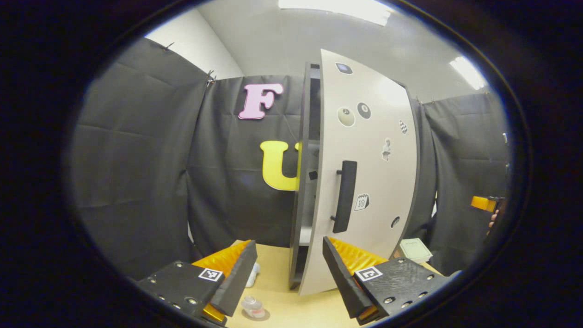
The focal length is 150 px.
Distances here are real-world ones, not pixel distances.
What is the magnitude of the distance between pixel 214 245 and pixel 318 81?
1308 millimetres

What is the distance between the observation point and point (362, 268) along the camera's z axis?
74 mm

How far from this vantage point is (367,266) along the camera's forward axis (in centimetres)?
7.4

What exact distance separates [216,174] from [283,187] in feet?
1.471

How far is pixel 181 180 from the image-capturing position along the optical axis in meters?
0.794

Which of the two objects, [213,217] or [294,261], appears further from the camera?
[213,217]

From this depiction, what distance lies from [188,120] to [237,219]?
875 millimetres

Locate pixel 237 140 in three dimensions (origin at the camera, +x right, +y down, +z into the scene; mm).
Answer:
(-349, -175, 899)

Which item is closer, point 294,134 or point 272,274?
point 272,274

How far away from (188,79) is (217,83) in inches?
10.90

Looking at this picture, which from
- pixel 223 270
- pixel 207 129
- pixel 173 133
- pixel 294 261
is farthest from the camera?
pixel 207 129

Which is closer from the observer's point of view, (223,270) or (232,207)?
(223,270)

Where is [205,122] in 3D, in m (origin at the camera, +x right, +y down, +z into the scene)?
(-0.630, -0.350, 0.910)

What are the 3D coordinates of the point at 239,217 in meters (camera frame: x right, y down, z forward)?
(-0.337, 0.388, 0.854)

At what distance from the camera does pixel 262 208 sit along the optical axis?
0.851 m

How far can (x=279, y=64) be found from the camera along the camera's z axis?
77.99 inches

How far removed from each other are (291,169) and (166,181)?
2.630ft

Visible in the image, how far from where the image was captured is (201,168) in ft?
2.852

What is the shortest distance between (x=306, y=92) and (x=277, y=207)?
2.348 feet

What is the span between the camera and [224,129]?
2.980 ft

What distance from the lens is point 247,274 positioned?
0.307ft

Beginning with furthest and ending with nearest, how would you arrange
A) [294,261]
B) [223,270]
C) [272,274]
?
[272,274] > [294,261] > [223,270]

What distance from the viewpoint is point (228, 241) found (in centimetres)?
85.6
